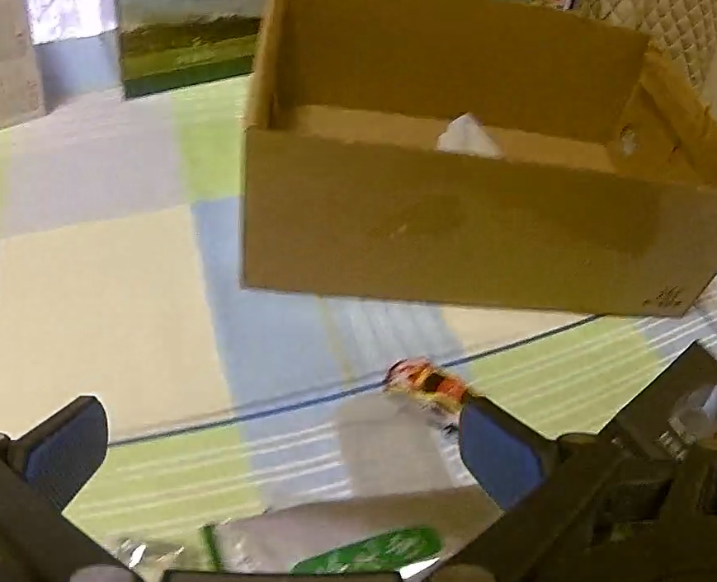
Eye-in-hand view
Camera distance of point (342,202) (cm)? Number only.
33.4
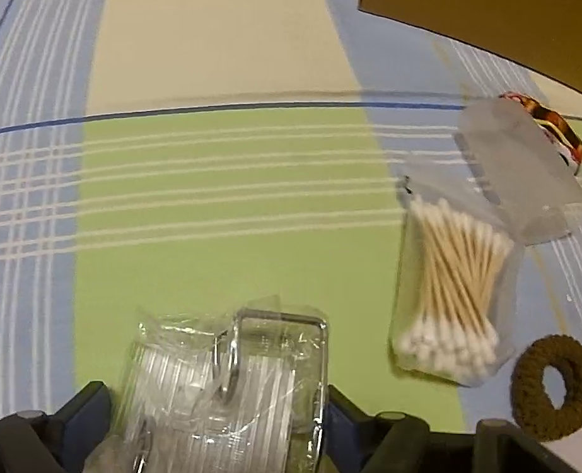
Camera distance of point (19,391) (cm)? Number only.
14.9
